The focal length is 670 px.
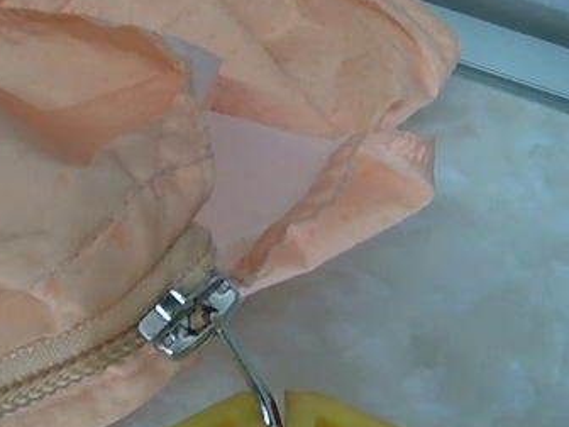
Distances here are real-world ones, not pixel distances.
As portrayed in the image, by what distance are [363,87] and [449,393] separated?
0.336 feet

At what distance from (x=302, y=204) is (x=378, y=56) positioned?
0.057 meters

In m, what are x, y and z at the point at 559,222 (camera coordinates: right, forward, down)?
(0.093, 0.228, 0.003)

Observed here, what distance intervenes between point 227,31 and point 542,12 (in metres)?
0.124

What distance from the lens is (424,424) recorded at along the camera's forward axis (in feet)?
0.690

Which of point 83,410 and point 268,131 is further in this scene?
point 268,131

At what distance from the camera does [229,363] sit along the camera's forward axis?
0.213m

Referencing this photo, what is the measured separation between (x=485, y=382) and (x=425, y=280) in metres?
0.036

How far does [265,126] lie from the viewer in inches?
8.95

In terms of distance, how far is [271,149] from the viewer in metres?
0.225

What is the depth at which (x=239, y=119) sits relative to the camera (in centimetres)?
22.8

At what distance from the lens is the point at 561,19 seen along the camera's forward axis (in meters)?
0.254

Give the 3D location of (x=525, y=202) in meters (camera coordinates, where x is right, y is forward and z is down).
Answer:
(0.082, 0.229, -0.004)

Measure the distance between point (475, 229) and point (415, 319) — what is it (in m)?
0.037

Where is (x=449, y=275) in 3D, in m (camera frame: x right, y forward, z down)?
(0.054, 0.222, 0.020)

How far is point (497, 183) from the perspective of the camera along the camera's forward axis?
0.230m

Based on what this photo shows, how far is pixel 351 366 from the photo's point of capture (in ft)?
0.702

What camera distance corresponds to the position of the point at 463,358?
21.6cm

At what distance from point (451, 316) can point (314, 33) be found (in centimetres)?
10.4
